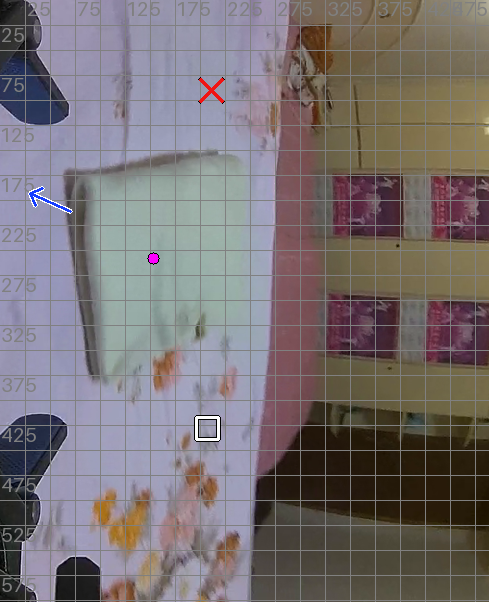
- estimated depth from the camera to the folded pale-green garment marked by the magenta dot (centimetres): 39.3
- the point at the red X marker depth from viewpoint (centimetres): 48.4
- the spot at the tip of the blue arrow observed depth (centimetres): 27.4
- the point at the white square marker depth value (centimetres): 58.1
